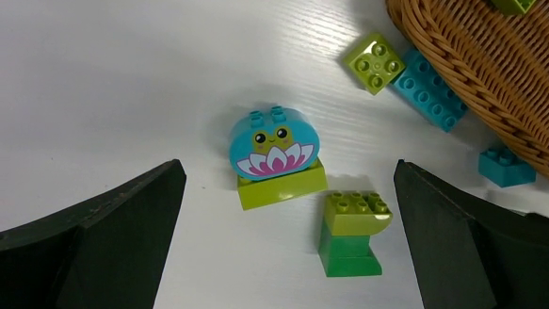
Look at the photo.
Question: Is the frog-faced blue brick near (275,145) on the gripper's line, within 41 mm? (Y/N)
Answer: N.

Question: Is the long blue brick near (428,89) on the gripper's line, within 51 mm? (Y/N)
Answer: N.

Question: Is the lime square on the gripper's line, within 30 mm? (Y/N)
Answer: N.

